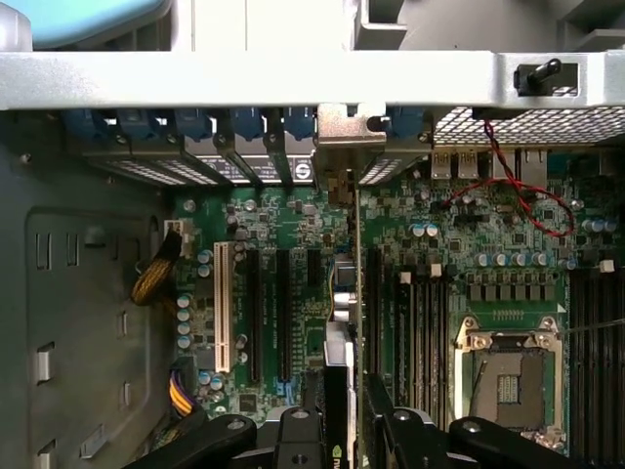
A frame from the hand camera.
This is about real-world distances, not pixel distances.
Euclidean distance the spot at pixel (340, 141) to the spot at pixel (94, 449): 0.178 m
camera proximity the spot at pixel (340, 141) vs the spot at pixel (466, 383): The spot at pixel (340, 141)
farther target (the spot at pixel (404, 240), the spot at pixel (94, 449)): The spot at pixel (404, 240)
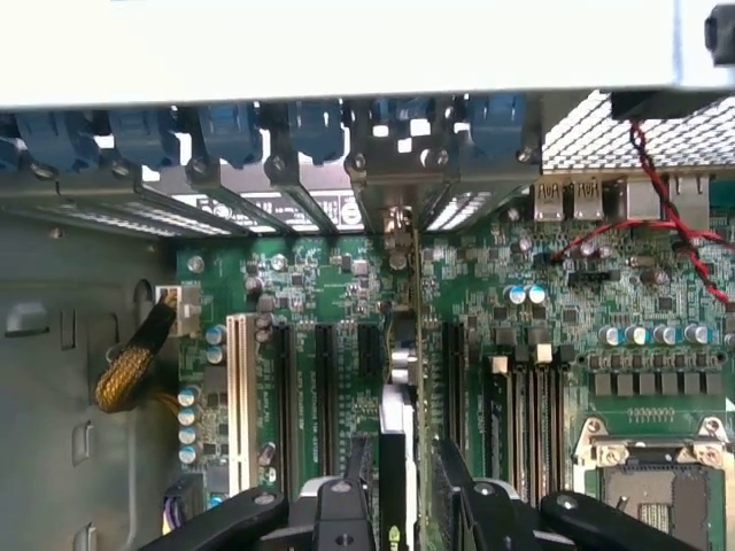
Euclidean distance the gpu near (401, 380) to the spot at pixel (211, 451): 0.117 m
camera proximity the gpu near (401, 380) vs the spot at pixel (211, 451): The gpu near (401, 380)
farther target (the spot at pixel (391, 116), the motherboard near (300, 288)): The motherboard near (300, 288)
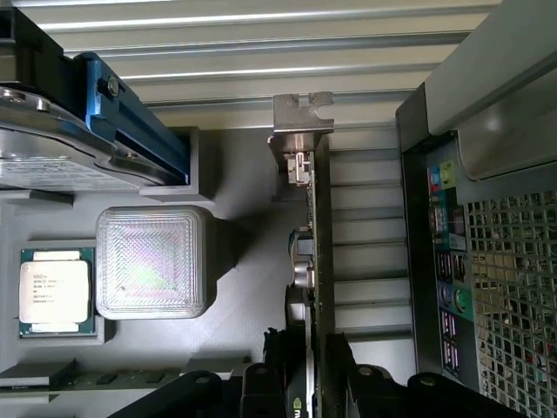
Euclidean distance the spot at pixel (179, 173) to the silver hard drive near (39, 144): 0.084 m
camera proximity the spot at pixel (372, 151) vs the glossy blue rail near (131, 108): The glossy blue rail near (131, 108)
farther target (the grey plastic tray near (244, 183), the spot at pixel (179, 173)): The grey plastic tray near (244, 183)
